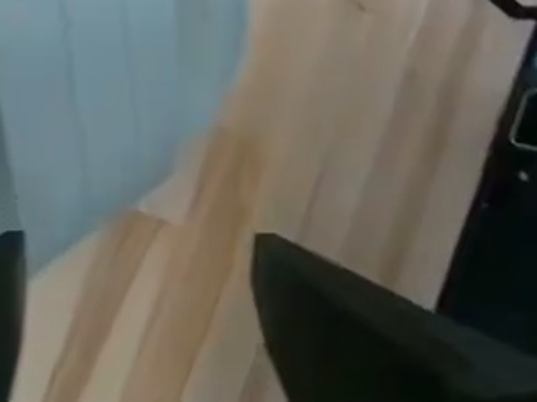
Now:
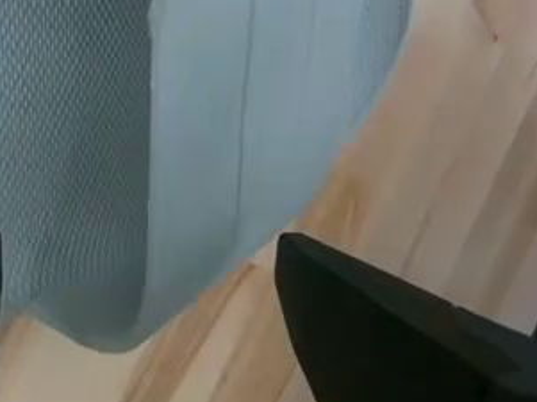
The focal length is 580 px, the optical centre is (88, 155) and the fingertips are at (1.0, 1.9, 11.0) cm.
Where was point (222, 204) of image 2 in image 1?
[76, 192]
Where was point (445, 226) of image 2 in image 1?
[343, 169]
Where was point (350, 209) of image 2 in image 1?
[247, 164]
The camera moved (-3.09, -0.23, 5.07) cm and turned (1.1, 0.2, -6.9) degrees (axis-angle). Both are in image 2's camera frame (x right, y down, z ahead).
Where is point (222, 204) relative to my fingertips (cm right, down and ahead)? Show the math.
Match in image 1: (76, 192)
Lens distortion: small
With the camera's turn undone = (76, 192) rotated by (-1.1, -0.2, 6.9) degrees = (69, 201)
Parallax in x = 69 − 222 = -153 px
Pixels from centre = 69 − 88 = -19 px
Depth = (focal length × move right − pixels from centre × move ahead) / parallax = (580 × (-3.09) − (-19) × 5.07) / (-153) = (-1792.2 − (-96.33)) / (-153) = -1695.87 / (-153) = 11.1 cm
Right of the camera = (x − centre x) × depth / focal length = (222 − 88) × 11.1 / 580 = 2.6 cm
Down from the camera = (y − centre y) × depth / focal length = (204 − 155) × 11.1 / 580 = 0.9 cm
Offset = (right, down, depth) − fingertips = (2.6, 0.9, 11.1) − (1.0, 1.9, 11.0) = (1.6, -1.0, 0.1) cm
Would the fingertips close on that exact spot? yes
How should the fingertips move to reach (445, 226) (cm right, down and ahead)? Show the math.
Match in image 1: (343, 169)
Lens distortion: small
With the camera's turn undone = (343, 169) rotated by (-1.1, -0.2, 6.9) degrees = (337, 211)
Parallax in x = 337 − 445 = -108 px
Pixels from centre = 337 − 88 = 249 px
Depth = (focal length × move right − pixels from centre × move ahead) / parallax = (580 × (-3.09) − 249 × 5.07) / (-108) = (-1792.2 − 1262.43) / (-108) = -3054.63 / (-108) = 28.3 cm
Right of the camera ≈ 17.6 cm
Down from the camera ≈ 3.5 cm
Offset = (right, down, depth) − fingertips = (17.6, 3.5, 28.3) − (1.0, 1.9, 11.0) = (16.6, 1.6, 17.3) cm
Would the fingertips close on that exact spot? no
